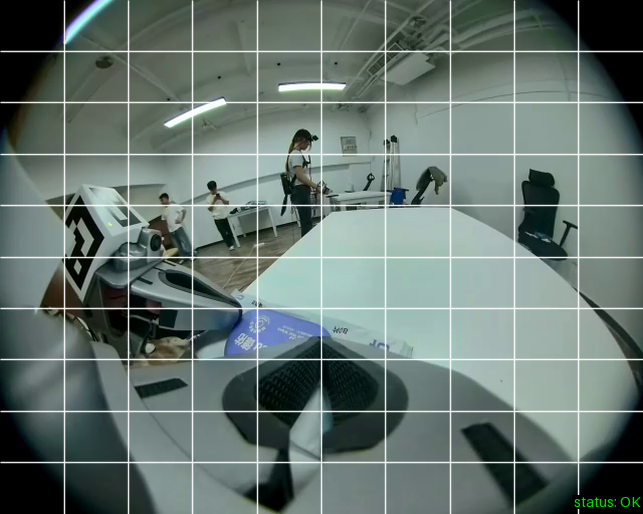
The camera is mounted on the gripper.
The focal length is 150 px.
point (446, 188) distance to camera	6.7 feet
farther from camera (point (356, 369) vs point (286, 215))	Point (286, 215)
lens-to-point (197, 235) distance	11.3 feet
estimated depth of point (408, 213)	1.8 feet
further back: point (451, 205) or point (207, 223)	Point (207, 223)
